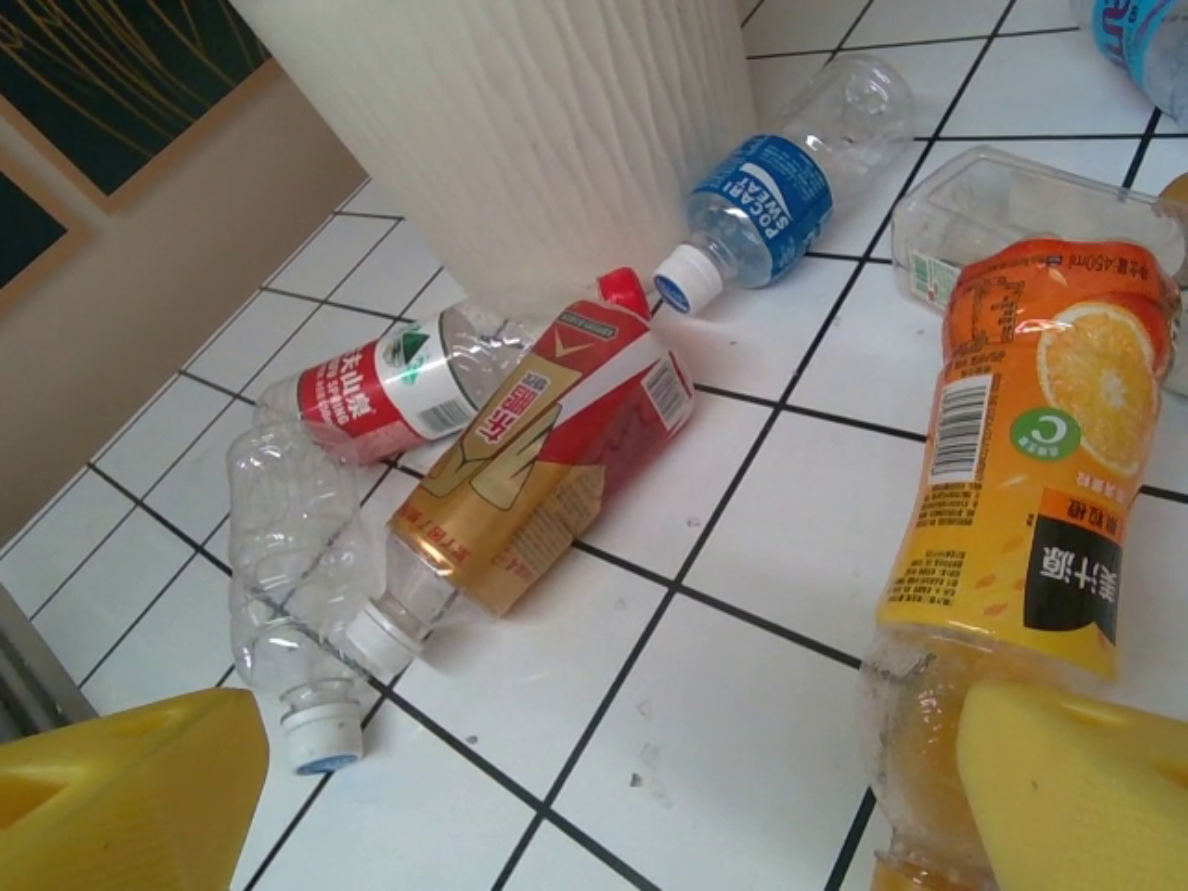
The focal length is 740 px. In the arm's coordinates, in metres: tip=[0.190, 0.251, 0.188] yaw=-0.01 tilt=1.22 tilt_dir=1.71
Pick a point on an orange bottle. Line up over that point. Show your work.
Orange bottle: pixel (999, 593)
Going straight down, the gripper lands: below the image
Offset right in the image ~ 0.065 m
Offset up in the image ~ 0.063 m
Image right, in the arm's axes = (cos(yaw), sin(yaw)) = (cos(-0.01), sin(-0.01)) = (1.000, -0.010)
Image up, in the arm's axes = (-sin(yaw), cos(yaw)) = (0.010, 1.000)
Move = offset right * image right + offset up * image up = 0.065 * (1.000, -0.010) + 0.063 * (0.010, 1.000) = (0.066, 0.062) m
Goal = tip + move = (0.190, 0.251) + (0.066, 0.062) = (0.256, 0.313) m
Length of the move = sqrt(0.066**2 + 0.062**2) = 0.091 m
Already lined up (within 0.02 m)? 0.091 >= 0.02, so no
